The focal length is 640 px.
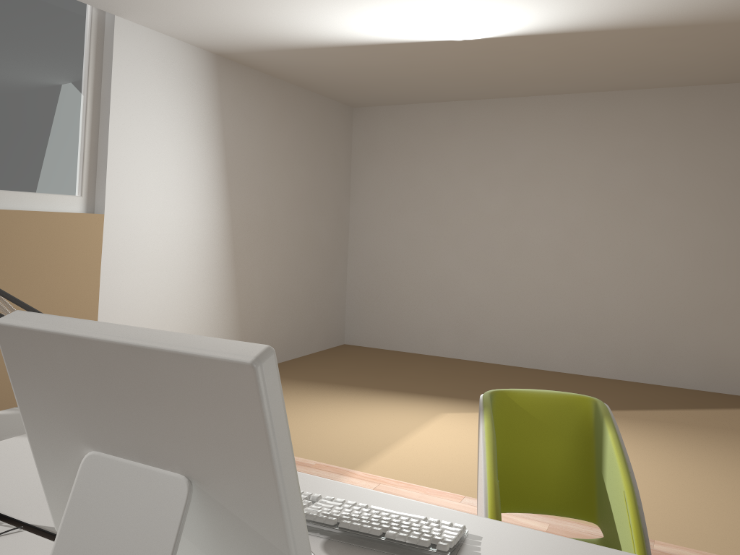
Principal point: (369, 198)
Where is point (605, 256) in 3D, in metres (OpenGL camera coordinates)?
(2.16, -0.53, -5.84)

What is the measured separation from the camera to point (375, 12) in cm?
400

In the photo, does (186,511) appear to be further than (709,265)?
No

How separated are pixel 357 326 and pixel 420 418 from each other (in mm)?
2697

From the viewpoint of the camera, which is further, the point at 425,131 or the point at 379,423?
the point at 425,131

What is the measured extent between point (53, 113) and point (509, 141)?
4102 mm

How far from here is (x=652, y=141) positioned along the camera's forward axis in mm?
5712

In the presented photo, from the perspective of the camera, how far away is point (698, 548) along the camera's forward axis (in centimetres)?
262

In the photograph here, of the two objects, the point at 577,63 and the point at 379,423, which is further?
the point at 577,63

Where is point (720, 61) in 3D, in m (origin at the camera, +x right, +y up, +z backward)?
(2.64, 1.04, -4.79)

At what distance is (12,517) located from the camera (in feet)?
3.96

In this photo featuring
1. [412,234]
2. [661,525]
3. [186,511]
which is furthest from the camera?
[412,234]

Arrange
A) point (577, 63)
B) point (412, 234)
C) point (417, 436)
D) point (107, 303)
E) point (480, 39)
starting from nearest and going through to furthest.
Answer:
point (417, 436) → point (107, 303) → point (480, 39) → point (577, 63) → point (412, 234)

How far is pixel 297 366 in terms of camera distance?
19.1ft

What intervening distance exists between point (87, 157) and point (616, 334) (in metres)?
4.63

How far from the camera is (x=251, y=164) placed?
5526mm

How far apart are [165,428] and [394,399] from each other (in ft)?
13.7

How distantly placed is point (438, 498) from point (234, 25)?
3.19m

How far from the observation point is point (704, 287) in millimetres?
5460

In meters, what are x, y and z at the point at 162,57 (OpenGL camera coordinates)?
(-1.50, 1.02, -4.60)

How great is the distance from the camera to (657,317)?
5609mm

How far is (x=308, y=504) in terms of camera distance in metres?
1.26

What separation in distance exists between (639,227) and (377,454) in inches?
134
